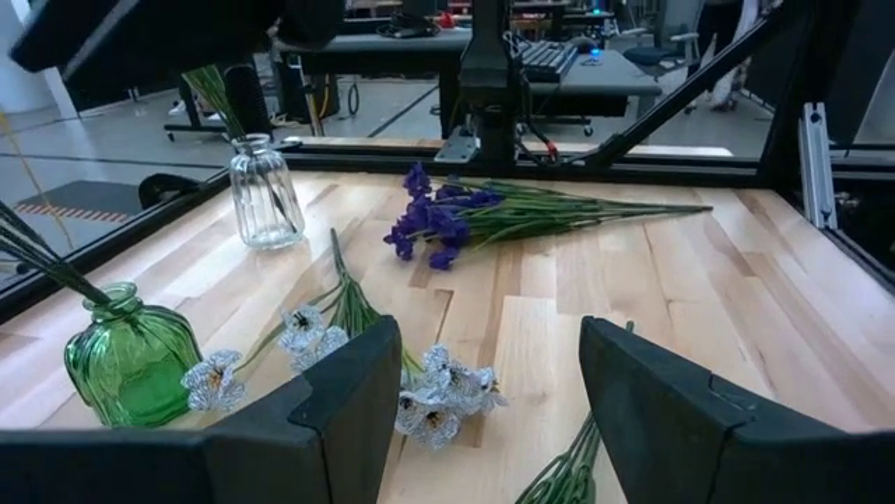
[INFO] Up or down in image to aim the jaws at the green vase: Down.
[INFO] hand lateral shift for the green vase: Left 19.6cm.
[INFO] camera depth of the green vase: 26.0cm.
